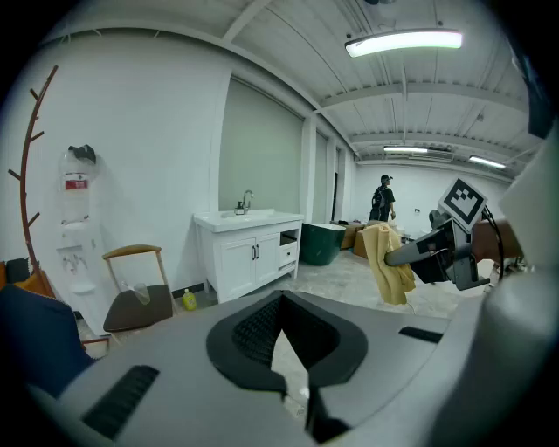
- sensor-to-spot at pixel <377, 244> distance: 0.197m
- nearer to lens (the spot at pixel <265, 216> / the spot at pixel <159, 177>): the spot at pixel <159, 177>
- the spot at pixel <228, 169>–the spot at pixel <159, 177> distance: 0.731m
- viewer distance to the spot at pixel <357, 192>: 4.707m
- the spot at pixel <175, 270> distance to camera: 1.009m
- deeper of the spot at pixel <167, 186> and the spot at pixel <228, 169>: the spot at pixel <228, 169>
